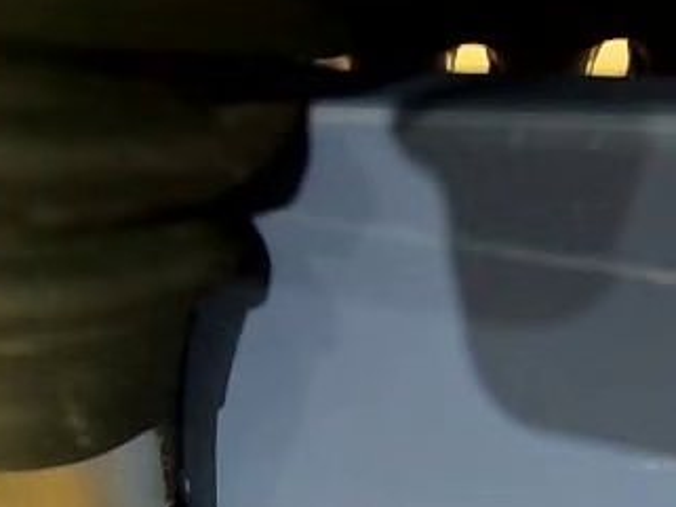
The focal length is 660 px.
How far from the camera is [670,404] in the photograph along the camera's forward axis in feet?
0.203

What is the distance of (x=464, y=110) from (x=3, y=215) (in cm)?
4.4

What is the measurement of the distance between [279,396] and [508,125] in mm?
43

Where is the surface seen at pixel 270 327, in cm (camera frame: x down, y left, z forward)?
(0.9, 0.8, 8.1)

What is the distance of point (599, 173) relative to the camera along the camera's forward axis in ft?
0.202

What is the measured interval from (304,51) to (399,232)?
0.020 meters

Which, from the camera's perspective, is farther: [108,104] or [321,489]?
[321,489]

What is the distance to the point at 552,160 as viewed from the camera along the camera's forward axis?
2.53 inches

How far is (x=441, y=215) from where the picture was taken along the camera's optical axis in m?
0.071

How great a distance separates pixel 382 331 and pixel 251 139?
0.078ft

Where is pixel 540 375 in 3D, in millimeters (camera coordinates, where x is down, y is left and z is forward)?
(13, -22, 69)

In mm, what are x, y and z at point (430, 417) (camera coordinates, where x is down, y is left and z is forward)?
(19, -11, 75)

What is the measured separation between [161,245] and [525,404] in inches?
1.68

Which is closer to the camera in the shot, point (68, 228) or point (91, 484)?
point (68, 228)

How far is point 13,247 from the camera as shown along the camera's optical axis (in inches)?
2.60

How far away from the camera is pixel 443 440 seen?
7.5 centimetres

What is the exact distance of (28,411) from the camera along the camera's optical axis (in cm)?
7.9

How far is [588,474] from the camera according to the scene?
6.8 cm

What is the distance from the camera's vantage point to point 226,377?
0.289ft

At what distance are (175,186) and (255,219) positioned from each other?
12 mm

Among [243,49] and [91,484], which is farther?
[91,484]
